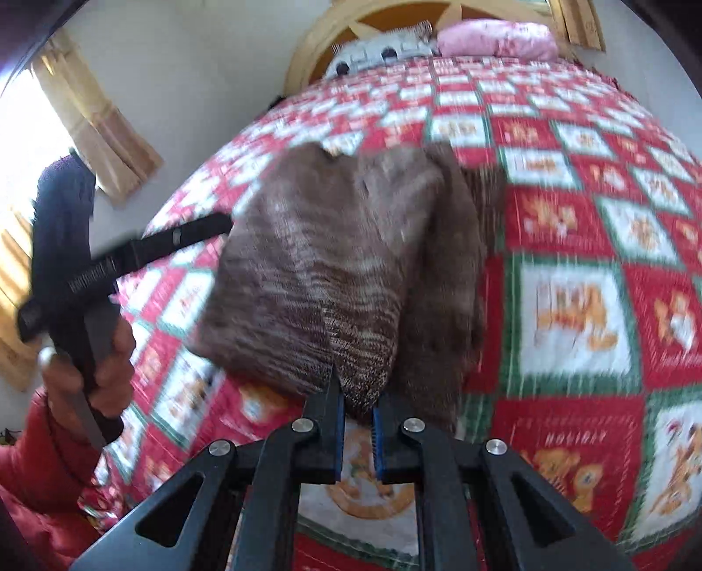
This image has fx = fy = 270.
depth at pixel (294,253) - 165 millimeters
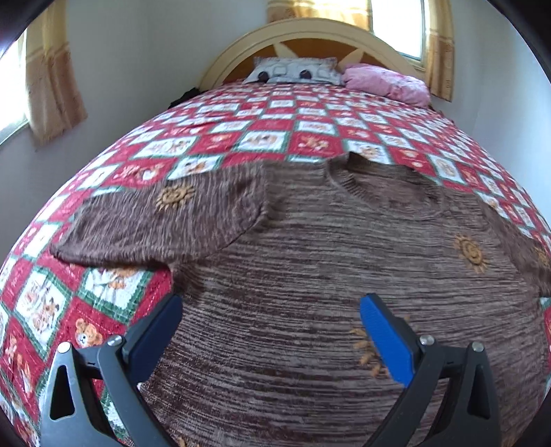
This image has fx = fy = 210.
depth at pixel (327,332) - 131 millimeters
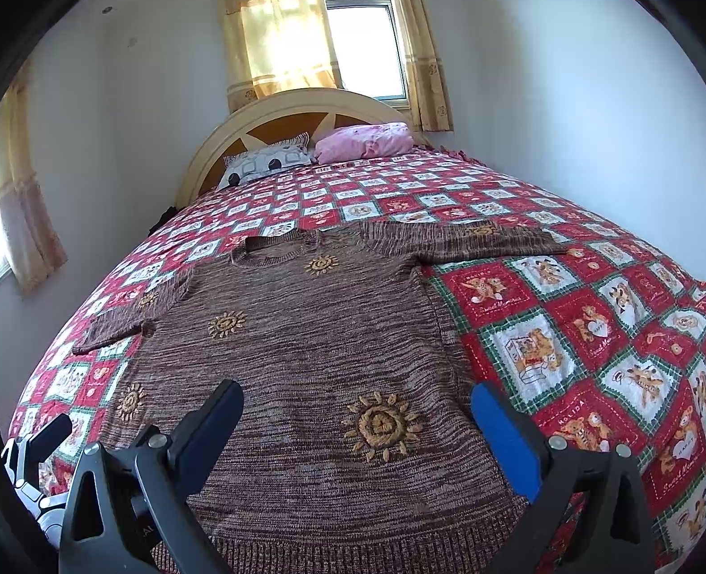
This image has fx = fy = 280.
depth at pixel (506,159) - 1737 millimeters
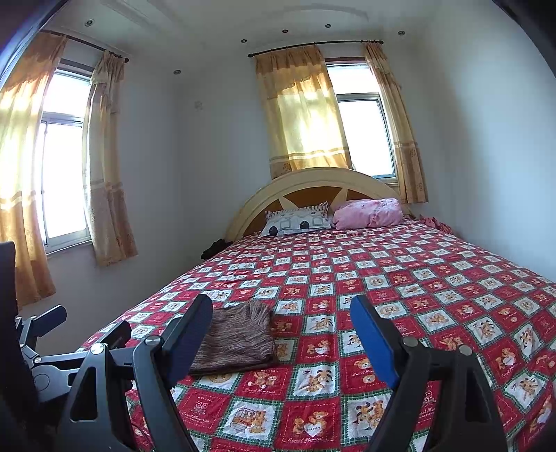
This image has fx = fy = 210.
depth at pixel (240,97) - 1970 millimeters
